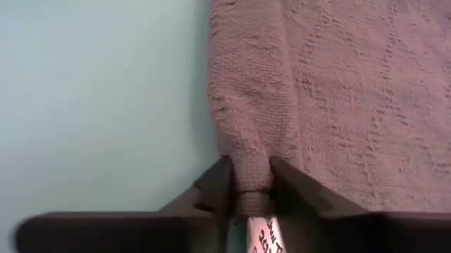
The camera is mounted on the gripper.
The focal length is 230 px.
Question: What's the along-axis gap between the gripper tips and the fabric @ x=329, y=85 in mm?
Answer: Approximately 50 millimeters

Question: For alignment with the fabric @ x=329, y=85, what lateral step should the arm take in mm?
Answer: 56 millimeters to the right

Question: What's the camera depth reading for the small white tag @ x=265, y=242 in mm?
Answer: Approximately 93 millimeters

Question: What lateral and vertical jog brings the TCP onto the line toward the small white tag @ x=265, y=242 in mm?
Answer: 6 millimeters to the right, 21 millimeters down

